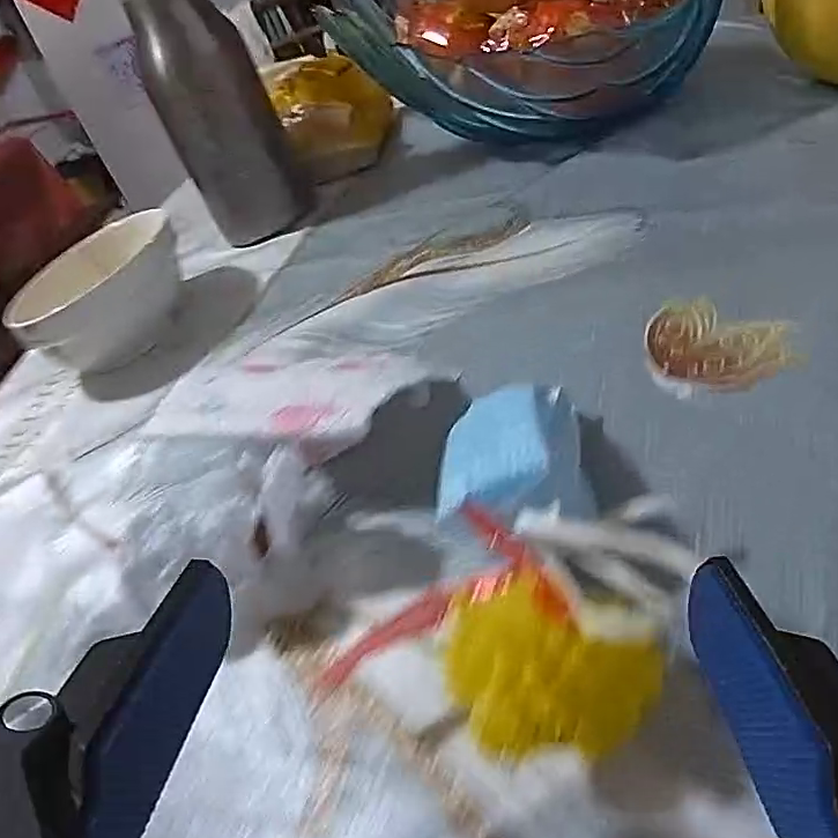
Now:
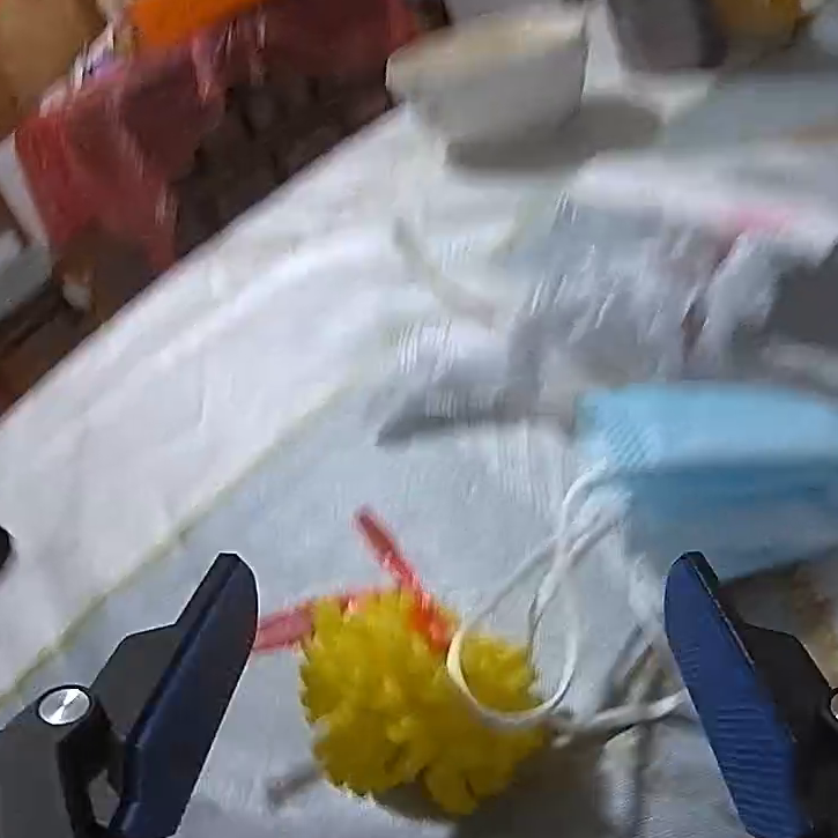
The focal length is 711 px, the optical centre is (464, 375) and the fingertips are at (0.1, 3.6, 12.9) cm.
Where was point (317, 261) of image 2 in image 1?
out of view
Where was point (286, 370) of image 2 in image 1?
out of view
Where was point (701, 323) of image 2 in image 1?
[269, 532]
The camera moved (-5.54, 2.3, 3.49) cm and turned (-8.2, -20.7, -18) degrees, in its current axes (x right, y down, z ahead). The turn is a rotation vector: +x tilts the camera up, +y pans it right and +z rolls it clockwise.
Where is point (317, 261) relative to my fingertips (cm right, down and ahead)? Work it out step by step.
Match in image 1: out of view, so can't triangulate
Depth by eye ≈ 35.3 cm
Right of the camera ≈ -7.5 cm
Down from the camera ≈ -5.8 cm
From the fingertips = (right, down, depth) − fingertips = (-7.5, -5.8, 35.3) − (0.1, 3.6, 12.9) = (-7.6, -9.4, 22.4) cm
Is that point where the fingertips would close? no
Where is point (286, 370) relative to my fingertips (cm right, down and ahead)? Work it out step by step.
Match in image 1: out of view, so can't triangulate
Depth by eye ≈ 28.4 cm
Right of the camera ≈ -7.3 cm
Down from the camera ≈ -0.2 cm
From the fingertips = (right, down, depth) − fingertips = (-7.3, -0.2, 28.4) − (0.1, 3.6, 12.9) = (-7.4, -3.8, 15.5) cm
Is that point where the fingertips would close? no
